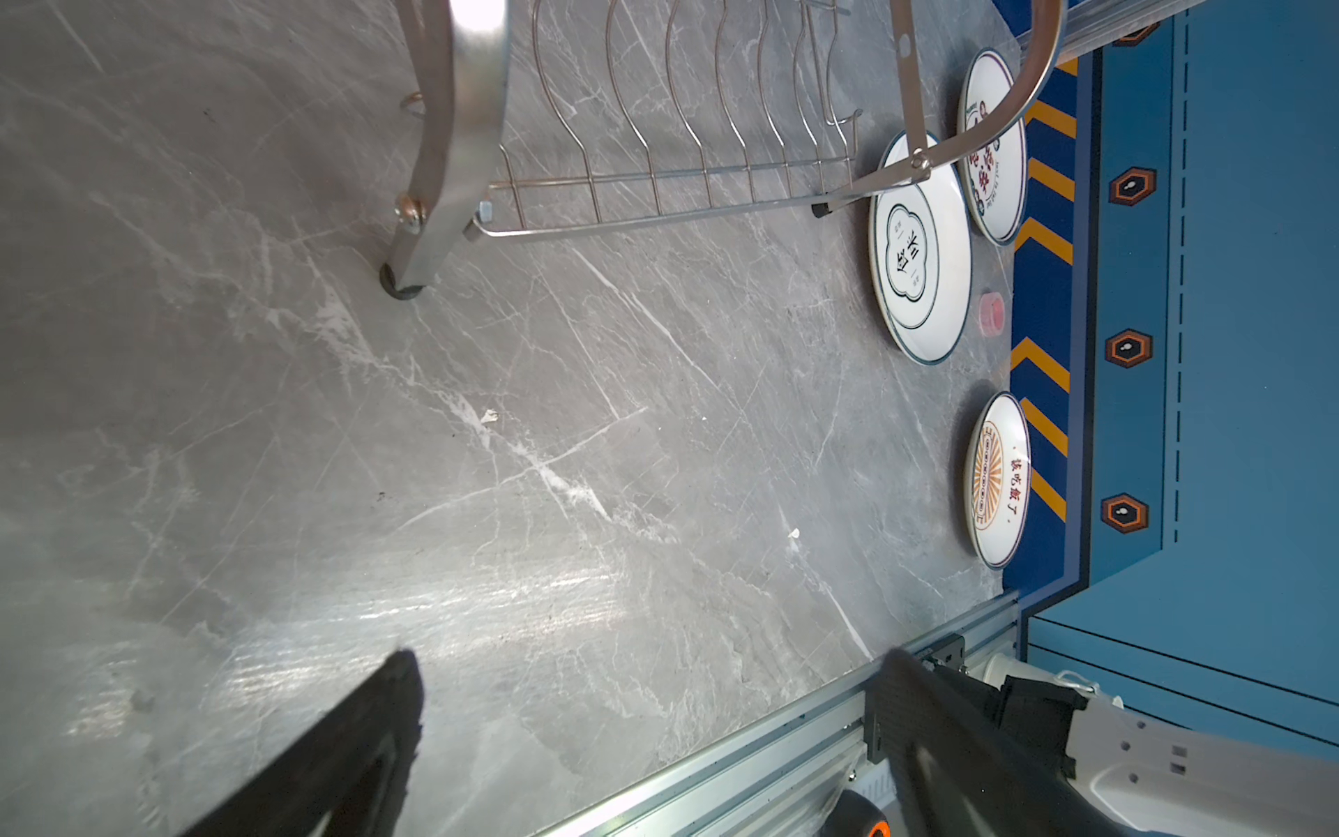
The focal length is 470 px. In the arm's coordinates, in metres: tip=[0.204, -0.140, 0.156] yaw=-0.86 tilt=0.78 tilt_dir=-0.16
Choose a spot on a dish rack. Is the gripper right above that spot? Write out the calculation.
Dish rack: pixel (681, 169)
Spot straight below the gripper: (450, 533)
Offset right in the picture ≈ 0.130 m
Offset up in the picture ≈ 0.188 m
Picture right, in the arm's axes = (cos(yaw), sin(yaw)) = (cos(-0.86), sin(-0.86)) = (0.652, -0.758)
Picture up, in the arm's axes = (-sin(yaw), cos(yaw)) = (0.758, 0.652)
Move = offset right * picture right + offset up * picture up = 0.130 * (0.652, -0.758) + 0.188 * (0.758, 0.652) = (0.227, 0.024) m
New position = tip + move = (0.204, -0.140) + (0.227, 0.024) = (0.431, -0.116) m
Distance to move = sqrt(0.227^2 + 0.024^2) = 0.228 m
Lined up (within 0.02 m)? 0.228 >= 0.02, so no
